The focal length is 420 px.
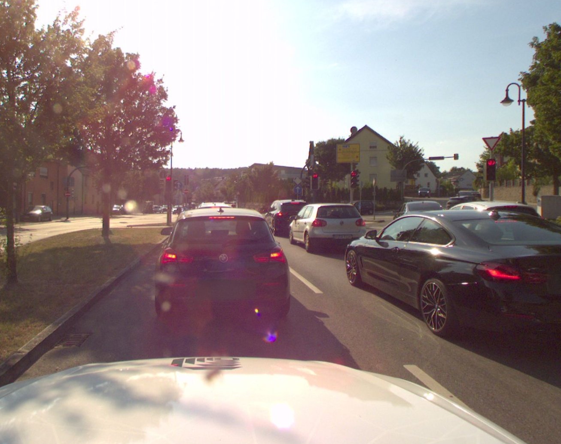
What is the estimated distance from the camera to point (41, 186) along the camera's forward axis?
43669 mm

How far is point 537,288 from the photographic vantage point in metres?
4.48

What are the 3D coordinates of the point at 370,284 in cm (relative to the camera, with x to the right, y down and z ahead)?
(145, 105, 779)

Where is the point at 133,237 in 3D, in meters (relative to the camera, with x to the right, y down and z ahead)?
(-6.32, 0.65, 16.80)

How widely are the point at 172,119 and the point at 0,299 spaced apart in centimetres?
1187

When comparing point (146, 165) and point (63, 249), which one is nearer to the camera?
point (63, 249)

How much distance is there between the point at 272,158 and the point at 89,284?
188 ft

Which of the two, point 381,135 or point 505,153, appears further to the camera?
point 381,135

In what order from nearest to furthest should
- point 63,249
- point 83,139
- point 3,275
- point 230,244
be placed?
point 230,244
point 3,275
point 63,249
point 83,139

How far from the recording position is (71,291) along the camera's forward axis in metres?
6.08

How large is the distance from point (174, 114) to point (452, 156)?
1779 inches

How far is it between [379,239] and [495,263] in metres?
2.45

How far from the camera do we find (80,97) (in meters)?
5.91

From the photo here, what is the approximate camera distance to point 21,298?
554cm

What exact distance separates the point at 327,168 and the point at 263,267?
4964 centimetres

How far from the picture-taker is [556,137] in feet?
51.8

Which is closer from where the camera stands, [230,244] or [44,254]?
[230,244]

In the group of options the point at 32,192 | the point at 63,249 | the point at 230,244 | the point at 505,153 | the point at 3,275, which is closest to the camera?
the point at 230,244

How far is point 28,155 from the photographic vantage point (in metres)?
6.71

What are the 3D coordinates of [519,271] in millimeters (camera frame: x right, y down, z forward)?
(2156, 439, 4482)

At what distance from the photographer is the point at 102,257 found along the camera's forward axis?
33.7 feet

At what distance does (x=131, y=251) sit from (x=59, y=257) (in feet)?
6.88

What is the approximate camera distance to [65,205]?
51.4 meters
